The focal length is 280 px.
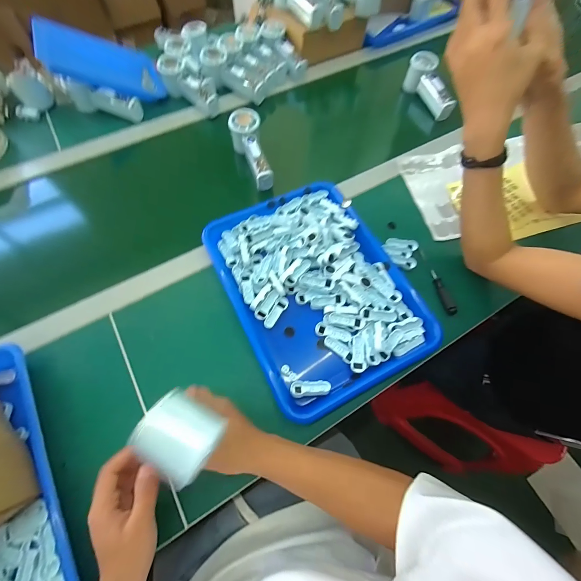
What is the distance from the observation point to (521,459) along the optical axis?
646 millimetres

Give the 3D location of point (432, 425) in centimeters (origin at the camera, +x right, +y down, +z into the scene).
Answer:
(50.4, 48.0, 101.0)

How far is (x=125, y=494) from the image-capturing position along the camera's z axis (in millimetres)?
289

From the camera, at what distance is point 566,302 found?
0.332 meters

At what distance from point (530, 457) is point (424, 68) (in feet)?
2.900

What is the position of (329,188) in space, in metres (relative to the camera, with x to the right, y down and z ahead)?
(0.068, -0.179, 0.499)

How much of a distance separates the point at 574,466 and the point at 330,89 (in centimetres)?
152.4

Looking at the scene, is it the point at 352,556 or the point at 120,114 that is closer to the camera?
the point at 352,556

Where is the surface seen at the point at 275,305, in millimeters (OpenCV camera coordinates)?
(-23, 22, 429)

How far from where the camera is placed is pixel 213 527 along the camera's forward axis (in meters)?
0.385

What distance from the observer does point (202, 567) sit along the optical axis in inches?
14.13

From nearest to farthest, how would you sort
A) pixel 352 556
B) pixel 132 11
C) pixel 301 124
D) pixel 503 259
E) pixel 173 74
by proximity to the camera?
pixel 352 556
pixel 503 259
pixel 173 74
pixel 301 124
pixel 132 11

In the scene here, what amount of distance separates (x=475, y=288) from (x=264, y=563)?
0.474 m

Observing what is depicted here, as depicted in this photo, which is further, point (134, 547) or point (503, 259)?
point (503, 259)

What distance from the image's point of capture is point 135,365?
16.42 inches

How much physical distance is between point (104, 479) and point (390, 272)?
435mm

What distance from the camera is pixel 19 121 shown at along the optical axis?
23.19 inches

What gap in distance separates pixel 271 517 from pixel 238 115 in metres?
0.649

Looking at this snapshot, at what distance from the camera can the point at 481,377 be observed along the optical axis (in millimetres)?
606

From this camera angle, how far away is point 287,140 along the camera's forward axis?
1.332 m

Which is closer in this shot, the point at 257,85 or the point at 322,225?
the point at 322,225

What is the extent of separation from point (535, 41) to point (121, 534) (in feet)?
2.063

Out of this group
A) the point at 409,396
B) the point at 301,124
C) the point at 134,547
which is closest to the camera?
the point at 134,547
